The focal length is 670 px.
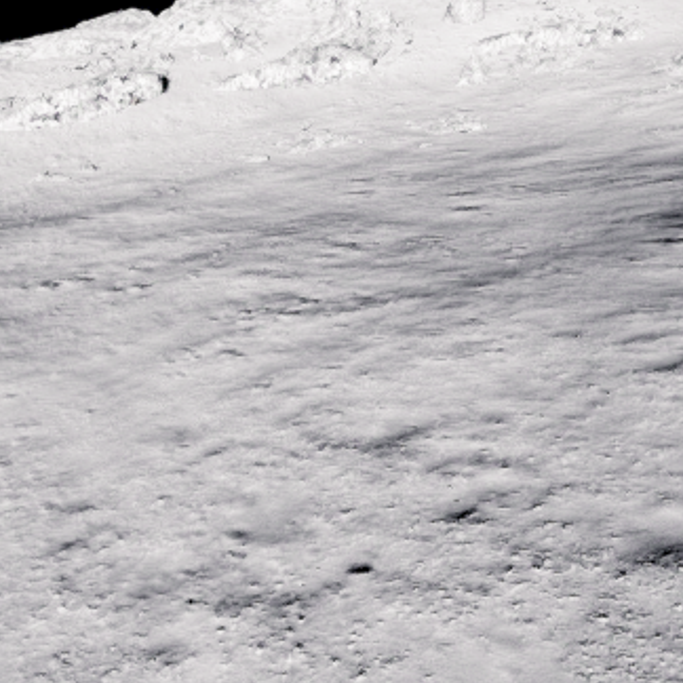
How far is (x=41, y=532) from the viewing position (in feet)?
33.0

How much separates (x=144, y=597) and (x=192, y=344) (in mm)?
8319

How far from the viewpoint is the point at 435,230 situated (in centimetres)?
2096

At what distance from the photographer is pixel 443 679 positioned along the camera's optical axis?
5.96m

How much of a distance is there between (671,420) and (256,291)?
1182 cm

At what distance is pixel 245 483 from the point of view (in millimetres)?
9913

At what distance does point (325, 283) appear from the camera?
1786 centimetres

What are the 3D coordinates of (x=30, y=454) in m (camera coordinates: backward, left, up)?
(-12.53, 6.04, -2.20)

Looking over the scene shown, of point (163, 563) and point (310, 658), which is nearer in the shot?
point (310, 658)

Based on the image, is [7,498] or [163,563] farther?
[7,498]

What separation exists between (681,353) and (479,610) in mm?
5783

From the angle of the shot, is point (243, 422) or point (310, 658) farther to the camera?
point (243, 422)

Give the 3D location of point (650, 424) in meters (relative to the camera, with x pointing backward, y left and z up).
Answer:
(-8.86, -3.91, -1.10)

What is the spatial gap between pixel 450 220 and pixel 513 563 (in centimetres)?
1625

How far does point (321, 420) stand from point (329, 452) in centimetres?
104

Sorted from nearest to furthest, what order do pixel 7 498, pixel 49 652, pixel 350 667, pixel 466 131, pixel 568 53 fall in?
pixel 350 667, pixel 49 652, pixel 7 498, pixel 466 131, pixel 568 53

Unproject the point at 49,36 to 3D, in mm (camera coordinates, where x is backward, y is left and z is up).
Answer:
(-63111, 27297, 28072)

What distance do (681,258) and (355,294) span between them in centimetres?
692

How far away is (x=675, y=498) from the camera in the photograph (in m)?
7.44

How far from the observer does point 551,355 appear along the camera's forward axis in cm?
1132

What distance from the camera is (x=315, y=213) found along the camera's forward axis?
26.7m

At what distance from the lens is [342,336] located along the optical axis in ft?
47.1

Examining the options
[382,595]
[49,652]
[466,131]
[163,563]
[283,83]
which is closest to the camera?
[382,595]
